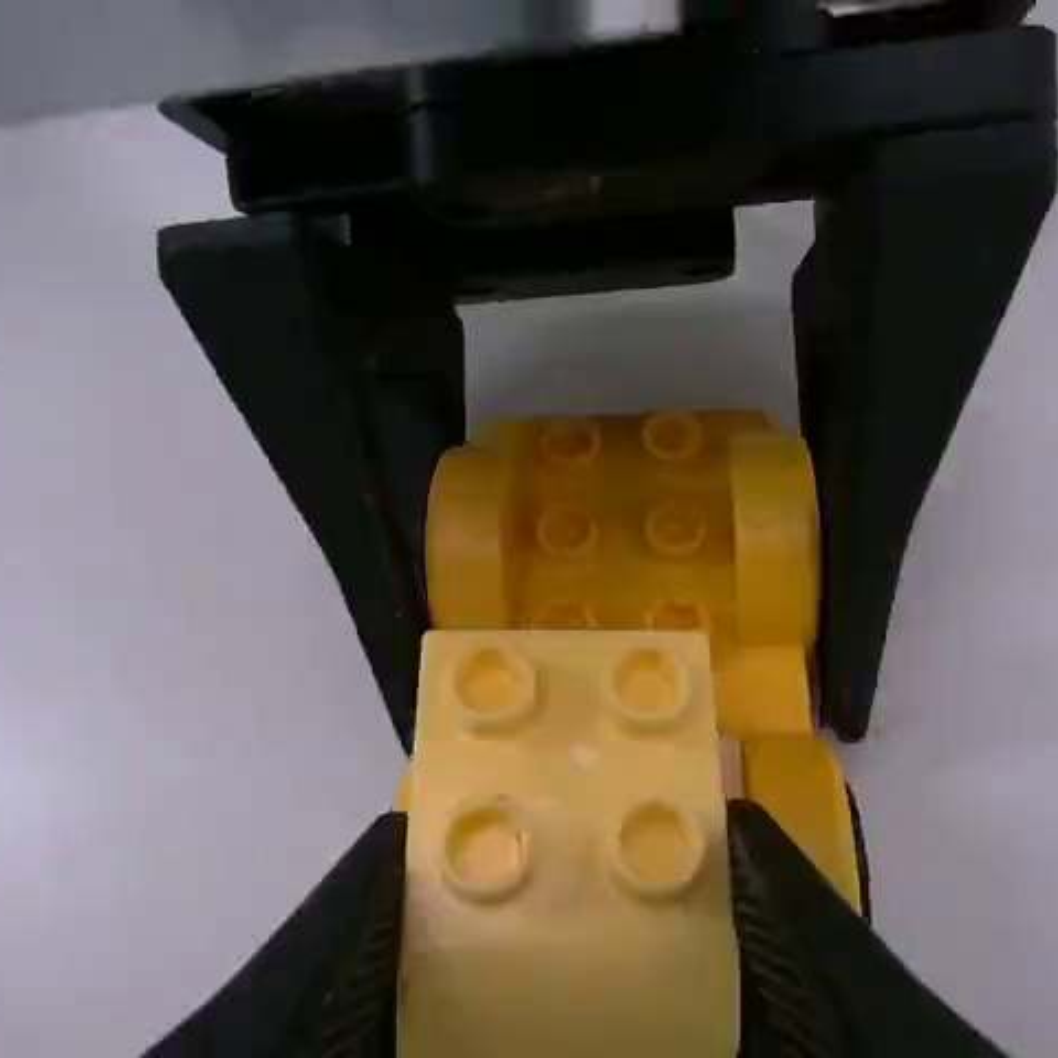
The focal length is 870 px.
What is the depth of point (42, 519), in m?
0.180
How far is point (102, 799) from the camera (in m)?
0.148
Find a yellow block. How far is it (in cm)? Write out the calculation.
Position in the image: (565, 924)
Opposite edges: (408, 844), (724, 844)
Span in the image = 724 - 408 = 316 px
Real span ≈ 3.1 cm
Distance from the camera = focal length × real span / span in the image = 870 × 3.1 / 316 = 8.5 cm
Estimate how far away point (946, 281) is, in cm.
9.3
